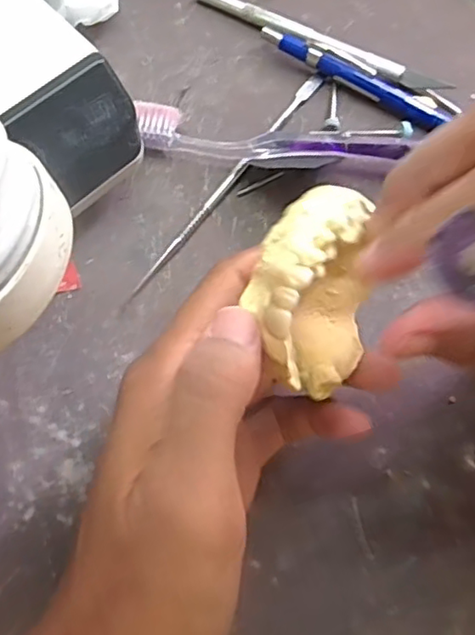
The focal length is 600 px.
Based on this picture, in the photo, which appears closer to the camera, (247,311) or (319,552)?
(247,311)

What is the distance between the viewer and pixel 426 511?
0.244m

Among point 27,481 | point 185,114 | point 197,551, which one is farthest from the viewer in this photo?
point 185,114

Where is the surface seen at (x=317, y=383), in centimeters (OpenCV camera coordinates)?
(2.3, 1.8, 19.9)

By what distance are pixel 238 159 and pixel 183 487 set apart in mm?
171

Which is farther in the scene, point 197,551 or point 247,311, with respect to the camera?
point 247,311

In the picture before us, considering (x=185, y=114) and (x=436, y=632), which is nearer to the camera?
(x=436, y=632)

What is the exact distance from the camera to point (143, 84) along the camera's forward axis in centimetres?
28.0

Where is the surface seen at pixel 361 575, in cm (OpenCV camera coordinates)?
(4.1, 8.7, 23.5)

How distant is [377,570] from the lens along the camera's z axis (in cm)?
23.6

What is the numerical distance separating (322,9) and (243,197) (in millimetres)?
124

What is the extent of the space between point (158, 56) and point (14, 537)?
0.226 m

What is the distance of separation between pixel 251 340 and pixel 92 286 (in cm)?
10.7

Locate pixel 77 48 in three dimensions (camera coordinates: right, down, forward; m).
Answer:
(-0.061, -0.104, 0.210)

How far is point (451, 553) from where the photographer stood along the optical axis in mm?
240

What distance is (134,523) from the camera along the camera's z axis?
152 mm

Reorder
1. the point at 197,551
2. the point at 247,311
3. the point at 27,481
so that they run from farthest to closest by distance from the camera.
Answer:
the point at 27,481 > the point at 247,311 > the point at 197,551

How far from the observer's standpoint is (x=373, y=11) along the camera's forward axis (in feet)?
1.020

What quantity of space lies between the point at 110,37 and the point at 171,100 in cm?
5.1

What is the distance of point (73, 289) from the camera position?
0.823 ft

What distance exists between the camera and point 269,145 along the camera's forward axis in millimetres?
273

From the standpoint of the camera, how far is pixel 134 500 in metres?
0.154

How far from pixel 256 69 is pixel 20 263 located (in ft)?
0.702
